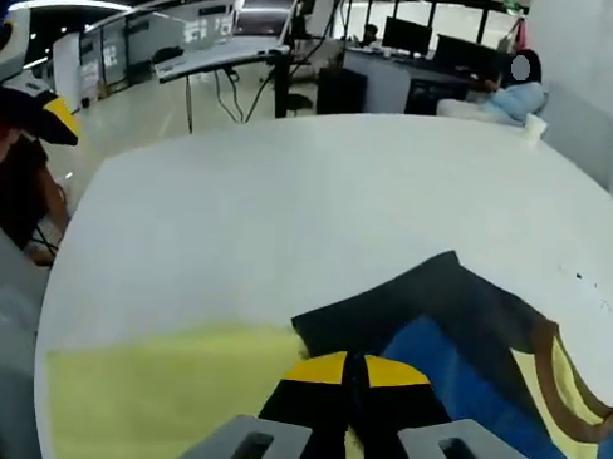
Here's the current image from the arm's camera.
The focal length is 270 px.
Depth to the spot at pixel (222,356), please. 15.3 cm
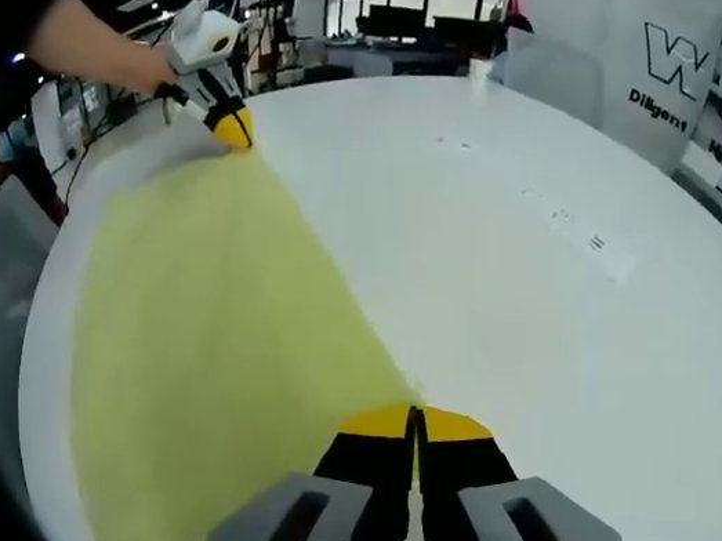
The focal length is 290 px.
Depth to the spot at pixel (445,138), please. 34.5 cm
